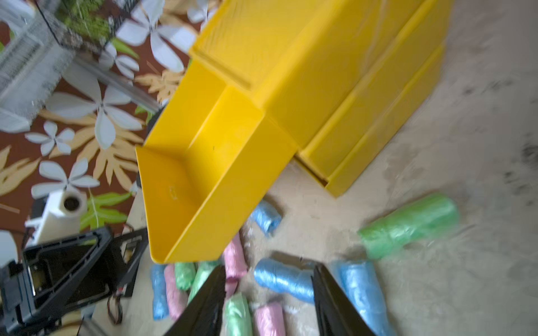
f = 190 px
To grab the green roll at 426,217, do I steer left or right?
right
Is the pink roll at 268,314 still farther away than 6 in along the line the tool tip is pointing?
no
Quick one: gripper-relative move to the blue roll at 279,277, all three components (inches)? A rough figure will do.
right by 1 in, then down by 6 in, then forward by 4 in
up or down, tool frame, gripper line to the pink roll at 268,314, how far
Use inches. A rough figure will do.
down by 8 in
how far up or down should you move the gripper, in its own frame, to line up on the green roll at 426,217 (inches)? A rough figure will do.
down by 2 in
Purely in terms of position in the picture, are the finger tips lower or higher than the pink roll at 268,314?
higher
